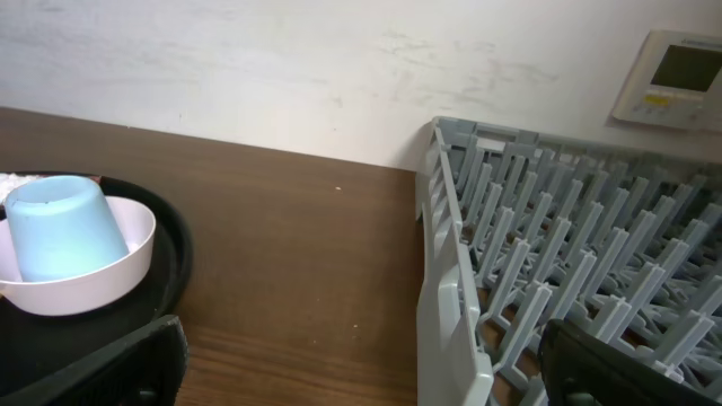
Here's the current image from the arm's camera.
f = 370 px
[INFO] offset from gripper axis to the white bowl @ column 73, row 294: left 21 cm, down 10 cm
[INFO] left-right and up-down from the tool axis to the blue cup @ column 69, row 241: left 21 cm, down 6 cm
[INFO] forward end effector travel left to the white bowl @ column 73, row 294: 14 cm
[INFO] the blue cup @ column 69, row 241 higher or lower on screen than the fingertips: higher
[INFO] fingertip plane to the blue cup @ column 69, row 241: 15 cm
